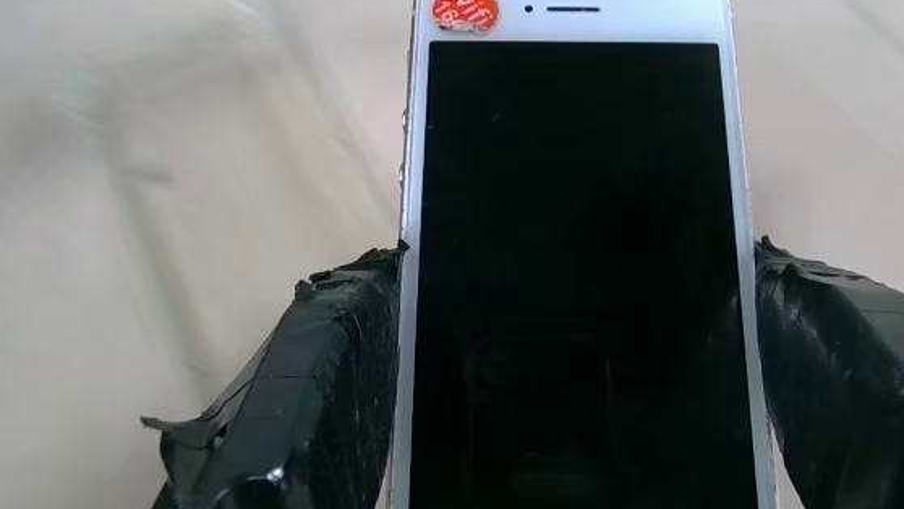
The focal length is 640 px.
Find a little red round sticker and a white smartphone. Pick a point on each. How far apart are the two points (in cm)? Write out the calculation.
Little red round sticker: at (465, 7), depth ≈ 11.9 cm
White smartphone: at (585, 467), depth ≈ 9.0 cm
Gap across the image ≈ 7.7 cm
Depth gap = 11.9 - 9.0 = 2.9 cm
Straight-line distance = √(gap across the image² + depth gap²) = √(7.7² + 2.9²) = 8.2 cm
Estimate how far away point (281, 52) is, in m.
0.180
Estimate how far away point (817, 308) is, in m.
0.077
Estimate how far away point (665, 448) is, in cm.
9.0
